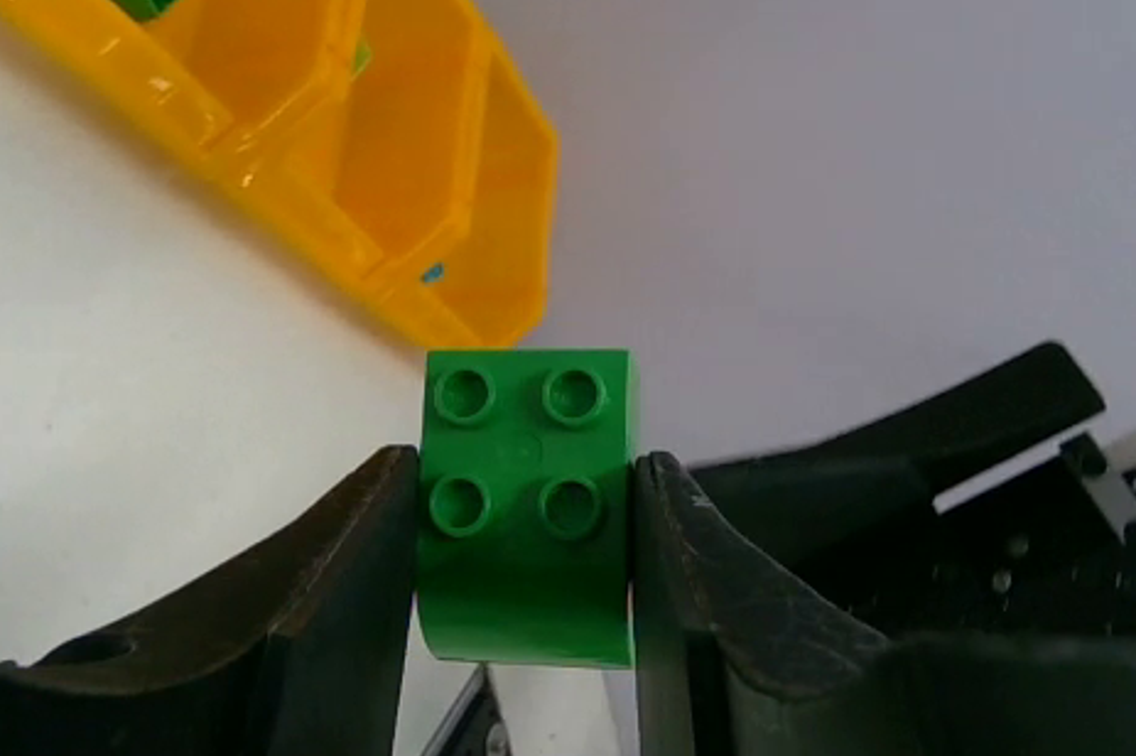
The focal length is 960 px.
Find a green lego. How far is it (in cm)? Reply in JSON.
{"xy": [526, 433], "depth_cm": 13.7}
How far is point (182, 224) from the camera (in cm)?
42.4
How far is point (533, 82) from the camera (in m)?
0.704
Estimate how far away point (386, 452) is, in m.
0.142
